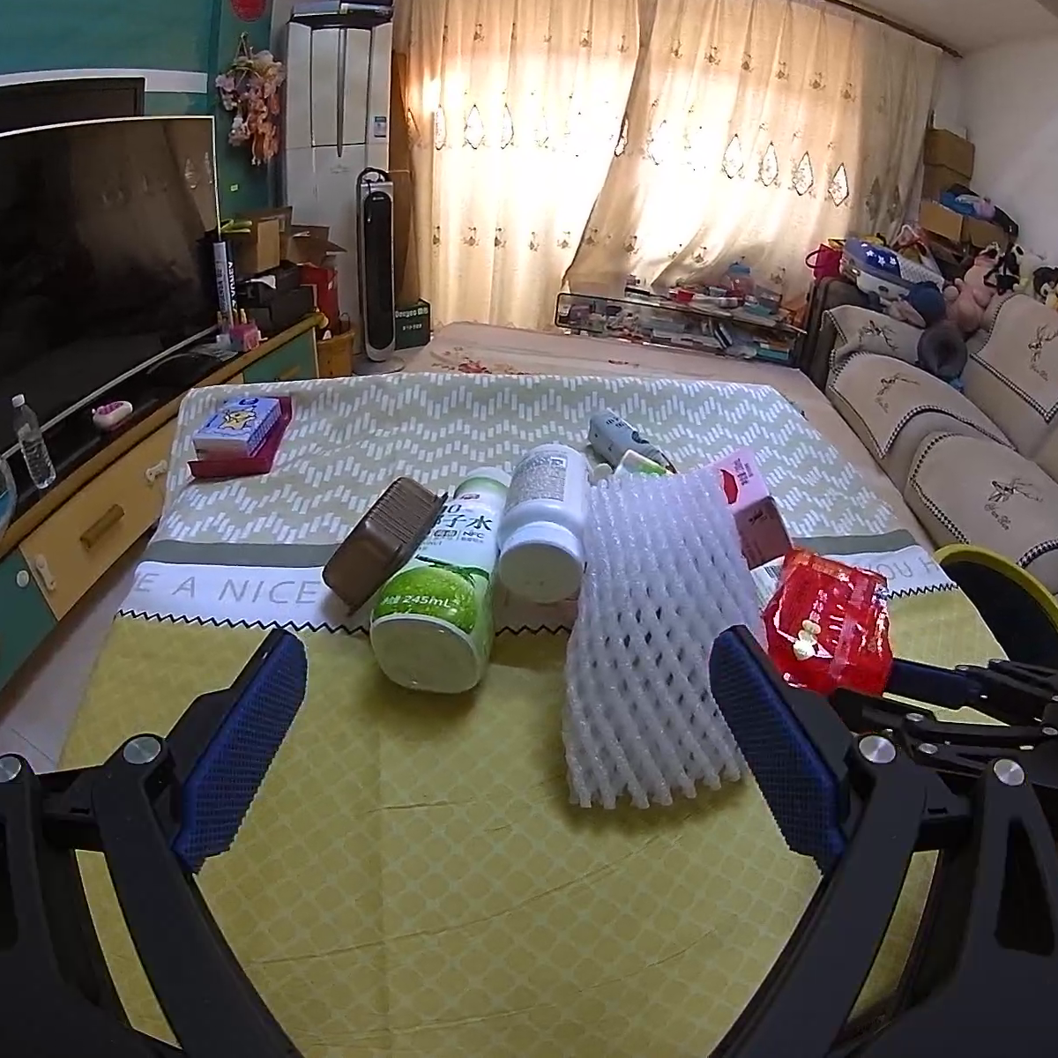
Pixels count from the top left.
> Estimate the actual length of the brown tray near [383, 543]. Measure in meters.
0.075 meters, roughly.
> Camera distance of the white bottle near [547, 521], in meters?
It's roughly 0.251 meters from the lens.
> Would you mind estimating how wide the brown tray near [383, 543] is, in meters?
About 0.030 meters across.
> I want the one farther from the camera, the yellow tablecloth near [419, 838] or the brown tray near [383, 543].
It's the brown tray.
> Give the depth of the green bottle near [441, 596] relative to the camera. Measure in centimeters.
Roughly 22.9 centimeters from the viewpoint.
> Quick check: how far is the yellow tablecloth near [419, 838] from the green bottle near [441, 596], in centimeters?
I get 10.5 centimeters.
